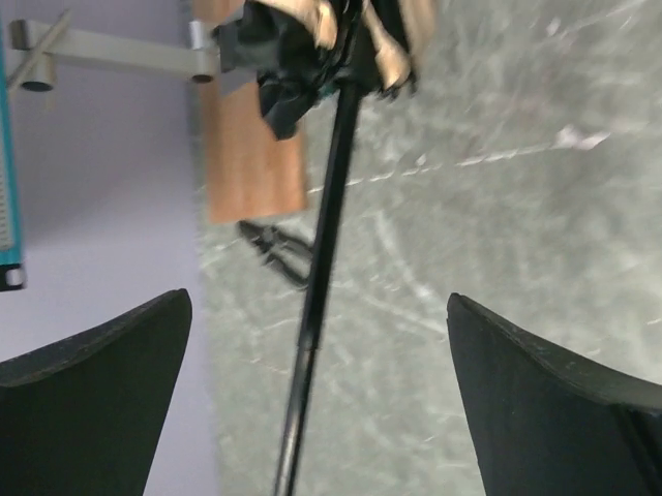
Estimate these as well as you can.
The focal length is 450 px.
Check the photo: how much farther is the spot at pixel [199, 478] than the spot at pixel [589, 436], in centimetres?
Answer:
66.2
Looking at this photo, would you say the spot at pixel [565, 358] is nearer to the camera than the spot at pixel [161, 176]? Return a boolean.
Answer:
True
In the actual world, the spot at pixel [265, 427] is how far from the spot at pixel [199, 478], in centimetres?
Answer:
20.4
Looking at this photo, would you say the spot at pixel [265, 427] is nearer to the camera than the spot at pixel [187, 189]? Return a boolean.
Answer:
True
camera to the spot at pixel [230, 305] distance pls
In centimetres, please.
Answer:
67.0
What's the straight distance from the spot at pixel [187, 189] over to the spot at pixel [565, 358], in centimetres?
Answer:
71.4
